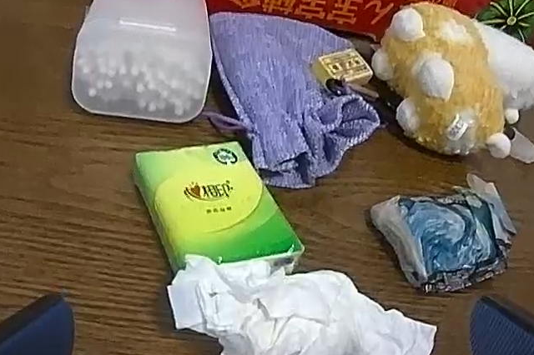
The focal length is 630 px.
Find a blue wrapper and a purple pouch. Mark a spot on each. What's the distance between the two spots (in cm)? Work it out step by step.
Blue wrapper: pixel (444, 240), depth ≈ 26.4 cm
Purple pouch: pixel (285, 98), depth ≈ 30.4 cm
Difference in the image plane ≈ 9.4 cm
Depth difference = 30.4 − 26.4 = 4.0 cm
Straight-line distance = √(difference in the image plane² + depth difference²) = √(9.4² + 4.0²) = 10.2 cm
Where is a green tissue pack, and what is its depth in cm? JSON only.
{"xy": [219, 207], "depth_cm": 24.5}
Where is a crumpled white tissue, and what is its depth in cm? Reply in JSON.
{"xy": [310, 336], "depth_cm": 19.7}
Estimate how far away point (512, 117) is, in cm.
38.6
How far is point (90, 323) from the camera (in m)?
0.213
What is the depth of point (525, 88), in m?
0.376
